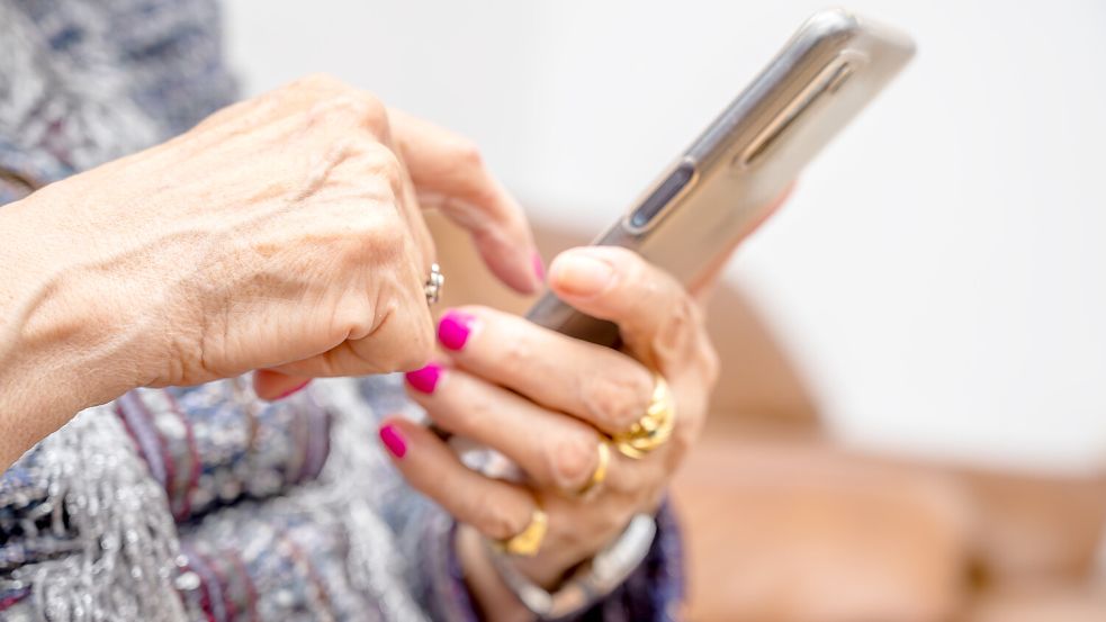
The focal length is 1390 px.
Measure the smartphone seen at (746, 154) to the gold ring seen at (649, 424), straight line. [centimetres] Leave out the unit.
8.5

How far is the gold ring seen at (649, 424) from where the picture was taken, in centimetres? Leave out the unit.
40.4

